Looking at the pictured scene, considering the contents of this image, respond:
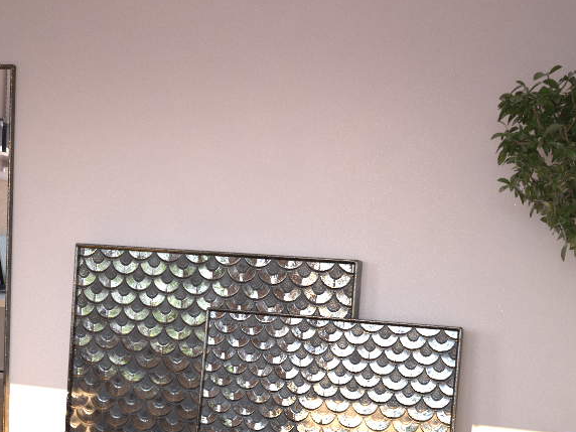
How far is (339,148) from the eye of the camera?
3666 millimetres

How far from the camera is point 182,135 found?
3850 mm

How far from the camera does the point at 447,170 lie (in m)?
3.55

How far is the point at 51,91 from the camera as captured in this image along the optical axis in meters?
4.02

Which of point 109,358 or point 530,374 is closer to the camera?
point 530,374

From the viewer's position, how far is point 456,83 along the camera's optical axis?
3.55 m

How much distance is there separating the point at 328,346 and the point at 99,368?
41.1 inches

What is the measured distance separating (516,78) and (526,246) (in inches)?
25.1

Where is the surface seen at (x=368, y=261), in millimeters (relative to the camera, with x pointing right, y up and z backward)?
(323, -184, -3620)

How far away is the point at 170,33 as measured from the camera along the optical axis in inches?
153

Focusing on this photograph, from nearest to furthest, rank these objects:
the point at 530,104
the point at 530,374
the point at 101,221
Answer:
the point at 530,104 < the point at 530,374 < the point at 101,221

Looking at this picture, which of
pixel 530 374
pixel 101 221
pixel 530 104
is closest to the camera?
pixel 530 104

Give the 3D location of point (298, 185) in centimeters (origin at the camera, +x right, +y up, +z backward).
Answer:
(4, 12, -371)

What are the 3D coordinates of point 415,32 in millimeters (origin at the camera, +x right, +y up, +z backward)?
(494, 706, -3603)

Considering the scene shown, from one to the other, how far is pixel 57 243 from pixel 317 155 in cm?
125

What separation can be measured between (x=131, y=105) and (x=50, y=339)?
3.64ft

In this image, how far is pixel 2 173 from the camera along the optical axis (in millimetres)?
4064

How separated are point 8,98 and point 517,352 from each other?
2468 mm

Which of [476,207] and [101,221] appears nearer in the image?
[476,207]

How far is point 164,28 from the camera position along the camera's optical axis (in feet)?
12.7

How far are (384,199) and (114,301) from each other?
1227mm

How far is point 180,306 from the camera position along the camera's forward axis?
3.73 metres
